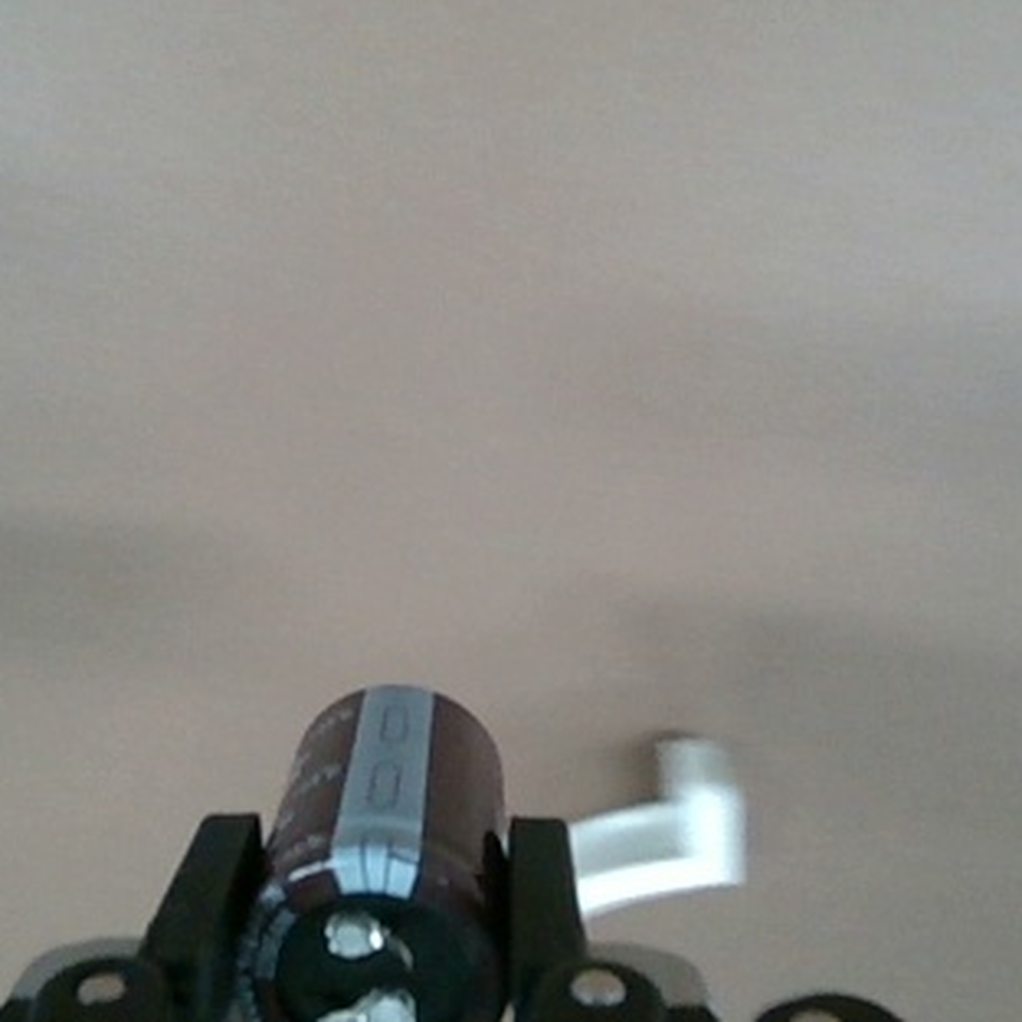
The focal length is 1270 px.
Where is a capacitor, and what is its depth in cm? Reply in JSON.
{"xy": [371, 964], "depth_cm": 12.8}
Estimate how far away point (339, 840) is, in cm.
12.9
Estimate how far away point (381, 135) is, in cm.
27.9
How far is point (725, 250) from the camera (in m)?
0.285
